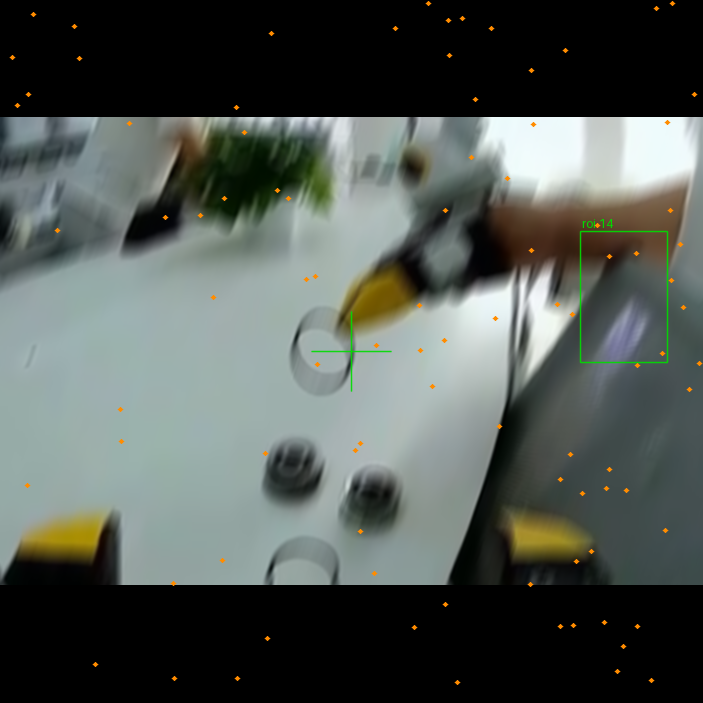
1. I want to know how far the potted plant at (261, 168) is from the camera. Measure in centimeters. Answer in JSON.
{"answer_cm": 85.5}
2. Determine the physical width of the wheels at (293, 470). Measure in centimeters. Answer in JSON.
{"answer_cm": 4.3}
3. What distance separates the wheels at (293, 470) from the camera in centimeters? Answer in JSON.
{"answer_cm": 28.7}
